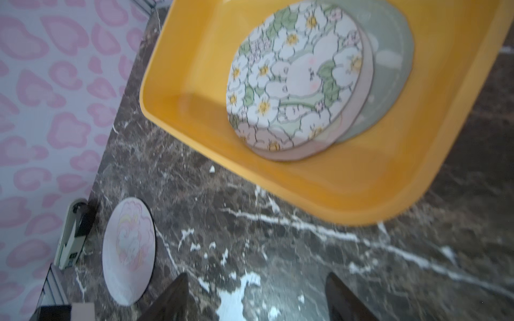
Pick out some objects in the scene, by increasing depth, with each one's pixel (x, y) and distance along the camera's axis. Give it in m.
1. yellow plastic tray: [373, 176], 0.169 m
2. round floral coaster: [343, 122], 0.182 m
3. round floral coaster: [295, 73], 0.212 m
4. round floral coaster: [129, 245], 0.343 m
5. stapler: [80, 218], 0.410 m

